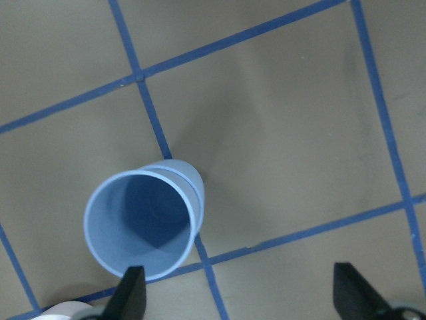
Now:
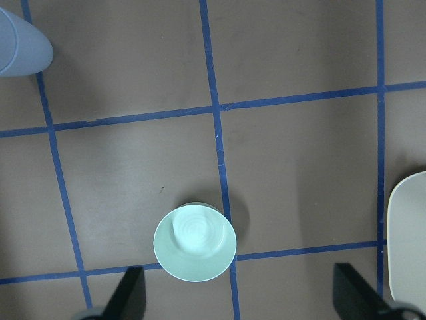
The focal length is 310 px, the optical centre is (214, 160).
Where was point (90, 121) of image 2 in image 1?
[252, 246]
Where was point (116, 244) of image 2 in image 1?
out of view
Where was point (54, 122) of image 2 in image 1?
[209, 255]
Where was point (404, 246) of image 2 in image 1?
out of view
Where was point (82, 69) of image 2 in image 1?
[235, 190]
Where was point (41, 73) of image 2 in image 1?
hidden
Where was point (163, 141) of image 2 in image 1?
[345, 253]
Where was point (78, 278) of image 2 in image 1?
out of view
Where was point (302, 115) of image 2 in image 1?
out of view
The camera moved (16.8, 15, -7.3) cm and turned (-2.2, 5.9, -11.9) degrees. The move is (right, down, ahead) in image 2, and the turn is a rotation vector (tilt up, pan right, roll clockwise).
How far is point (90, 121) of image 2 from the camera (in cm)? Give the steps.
Same point in image 1: (252, 246)
Lens distortion: small
Corrected for the turn = (252, 246) rotated by (2.2, -5.9, 11.9) degrees = (203, 236)
Disparity in y = 236 - 121 = 115 px
Pixels from centre = 236 - 160 = 76 px
Depth = (focal length × move down - pixels from centre × move ahead) / disparity = (310 × 15 - 76 × (-7.3)) / 115 = (4650 - (-554.8)) / 115 = 5204.8 / 115 = 45.3 cm
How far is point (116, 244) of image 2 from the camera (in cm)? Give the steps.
Same point in image 1: out of view, so can't triangulate
Depth ≈ 49.2 cm
